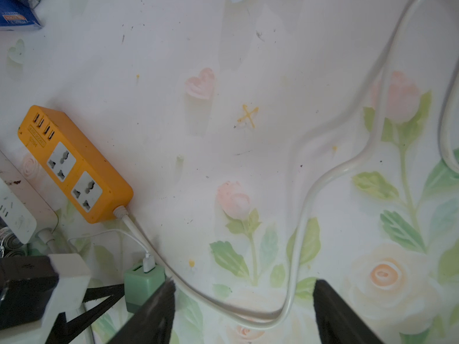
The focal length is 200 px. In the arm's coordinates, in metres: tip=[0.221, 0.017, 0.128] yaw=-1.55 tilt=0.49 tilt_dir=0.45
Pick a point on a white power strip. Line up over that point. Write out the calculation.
White power strip: pixel (28, 215)
Going straight down, the gripper lands at: (270, 222)
Gap right in the image ~ -0.315 m
Gap up in the image ~ -0.002 m
Image right, in the arm's axes = (cos(yaw), sin(yaw)) = (cos(-1.55), sin(-1.55)) = (0.021, -1.000)
Image up, in the arm's axes = (-sin(yaw), cos(yaw)) = (1.000, 0.021)
Move = gap right * image right + gap up * image up = -0.315 * (0.021, -1.000) + (-0.002) * (1.000, 0.021) = (-0.009, 0.315) m
Goal = tip + move = (0.221, 0.017) + (-0.009, 0.315) = (0.212, 0.332) m
Length of the move = sqrt((-0.009)**2 + 0.315**2) = 0.315 m
Lined up already (within 0.02 m)? 0.315 >= 0.02, so no
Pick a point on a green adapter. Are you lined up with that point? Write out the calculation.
Green adapter: pixel (143, 283)
Going straight down, the gripper lands at: (270, 222)
Gap right in the image ~ -0.134 m
Gap up in the image ~ -0.062 m
Image right, in the arm's axes = (cos(yaw), sin(yaw)) = (cos(-1.55), sin(-1.55)) = (0.021, -1.000)
Image up, in the arm's axes = (-sin(yaw), cos(yaw)) = (1.000, 0.021)
Move = gap right * image right + gap up * image up = -0.134 * (0.021, -1.000) + (-0.062) * (1.000, 0.021) = (-0.065, 0.133) m
Goal = tip + move = (0.221, 0.017) + (-0.065, 0.133) = (0.156, 0.150) m
Length of the move = sqrt((-0.065)**2 + 0.133**2) = 0.148 m
Lined up (within 0.02 m)? 0.148 >= 0.02, so no
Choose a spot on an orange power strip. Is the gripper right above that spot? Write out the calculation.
Orange power strip: pixel (71, 159)
Going straight down, the gripper lands at: (270, 222)
Gap right in the image ~ -0.233 m
Gap up in the image ~ 0.066 m
Image right, in the arm's axes = (cos(yaw), sin(yaw)) = (cos(-1.55), sin(-1.55)) = (0.021, -1.000)
Image up, in the arm's axes = (-sin(yaw), cos(yaw)) = (1.000, 0.021)
Move = gap right * image right + gap up * image up = -0.233 * (0.021, -1.000) + 0.066 * (1.000, 0.021) = (0.061, 0.234) m
Goal = tip + move = (0.221, 0.017) + (0.061, 0.234) = (0.282, 0.251) m
Length of the move = sqrt(0.061**2 + 0.234**2) = 0.242 m
Lined up (within 0.02 m)? 0.242 >= 0.02, so no
